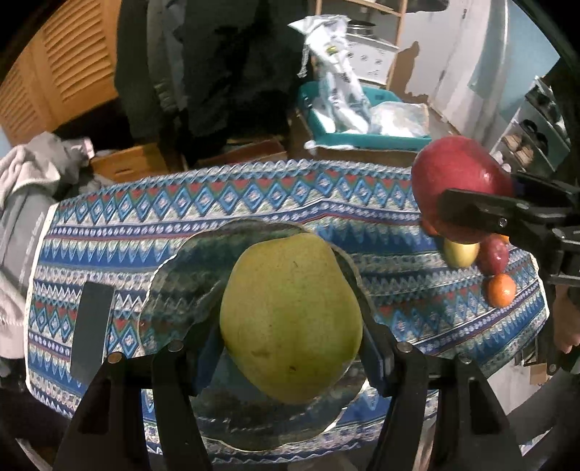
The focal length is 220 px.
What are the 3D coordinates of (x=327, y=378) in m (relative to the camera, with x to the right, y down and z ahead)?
(0.014, 0.049, 0.070)

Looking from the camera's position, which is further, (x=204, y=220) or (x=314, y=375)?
(x=204, y=220)

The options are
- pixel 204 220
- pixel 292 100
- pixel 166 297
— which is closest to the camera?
pixel 166 297

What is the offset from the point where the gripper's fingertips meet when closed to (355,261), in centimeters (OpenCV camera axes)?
(8.1, -1.4, 12.9)

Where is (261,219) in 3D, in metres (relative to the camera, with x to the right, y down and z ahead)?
(-0.037, -0.034, 0.302)

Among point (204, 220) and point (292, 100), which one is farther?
point (292, 100)

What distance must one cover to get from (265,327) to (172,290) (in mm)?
236

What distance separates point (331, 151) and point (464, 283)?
391 millimetres

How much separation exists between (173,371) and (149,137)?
76.1 centimetres

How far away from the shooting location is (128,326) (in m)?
0.224

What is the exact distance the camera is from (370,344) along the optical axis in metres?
0.078

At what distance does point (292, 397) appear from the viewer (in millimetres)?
72

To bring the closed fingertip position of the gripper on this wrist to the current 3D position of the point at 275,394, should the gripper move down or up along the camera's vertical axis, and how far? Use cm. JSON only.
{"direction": "down", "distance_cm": 2.5}

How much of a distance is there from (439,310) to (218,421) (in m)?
0.320

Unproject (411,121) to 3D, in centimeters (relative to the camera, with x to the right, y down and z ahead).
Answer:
(33.6, -33.7, 47.3)

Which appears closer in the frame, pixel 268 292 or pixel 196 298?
pixel 268 292

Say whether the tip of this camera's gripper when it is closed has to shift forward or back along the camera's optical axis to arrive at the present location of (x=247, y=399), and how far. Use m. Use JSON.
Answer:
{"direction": "forward", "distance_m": 0.063}

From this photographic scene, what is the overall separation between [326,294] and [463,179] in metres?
0.094

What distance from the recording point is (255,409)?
0.615 ft

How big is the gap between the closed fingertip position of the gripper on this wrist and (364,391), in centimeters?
15.3

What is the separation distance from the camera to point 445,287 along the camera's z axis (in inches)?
10.95

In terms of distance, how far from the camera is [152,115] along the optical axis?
0.401 meters

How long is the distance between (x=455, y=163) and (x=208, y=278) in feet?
0.894

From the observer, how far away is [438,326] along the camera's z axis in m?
0.245

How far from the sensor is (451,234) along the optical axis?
104 millimetres

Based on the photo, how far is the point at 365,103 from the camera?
0.463 meters

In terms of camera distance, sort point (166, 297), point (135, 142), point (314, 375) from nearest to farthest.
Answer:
point (314, 375) < point (166, 297) < point (135, 142)
